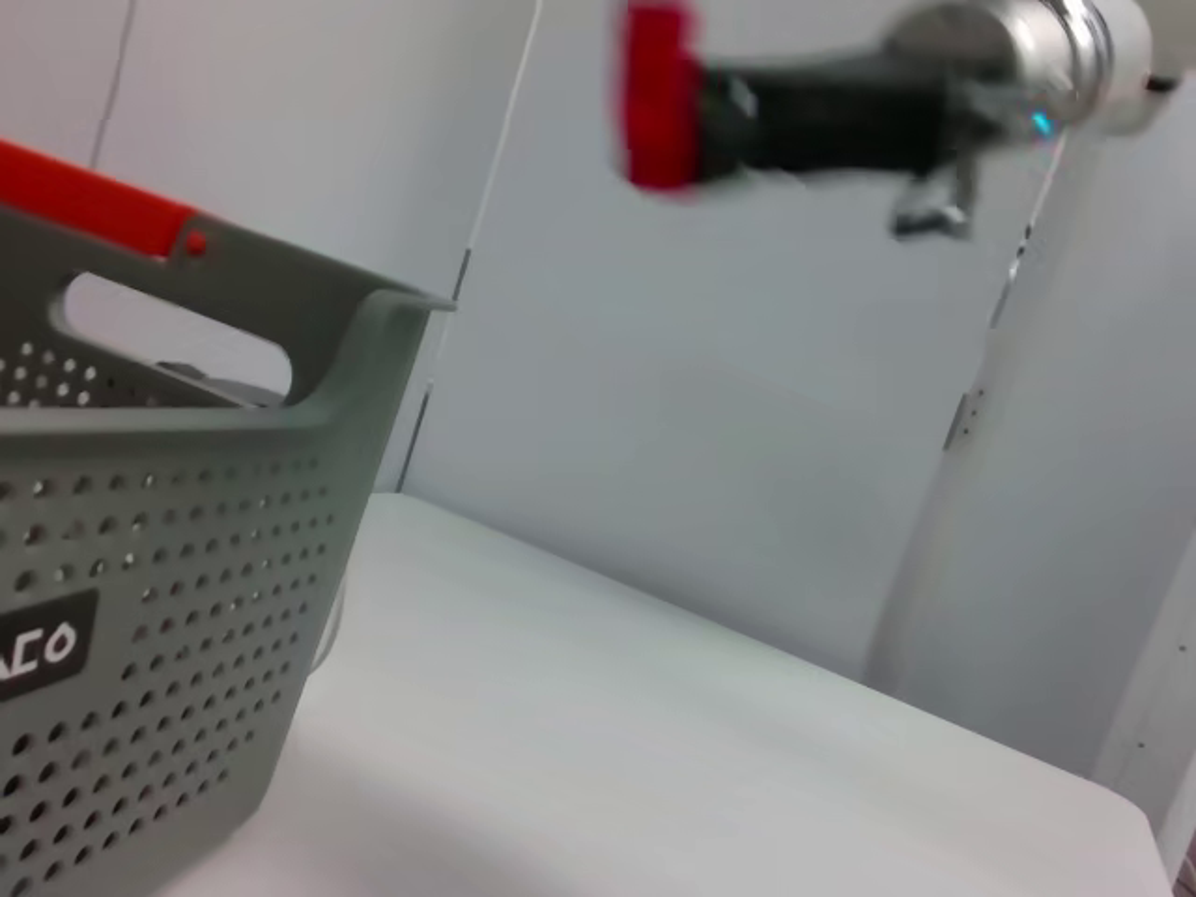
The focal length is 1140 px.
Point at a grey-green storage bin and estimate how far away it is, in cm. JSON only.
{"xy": [180, 522], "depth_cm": 27.9}
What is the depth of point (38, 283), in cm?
45.5
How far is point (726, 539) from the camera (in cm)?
87.4
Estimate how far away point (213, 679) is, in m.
0.32
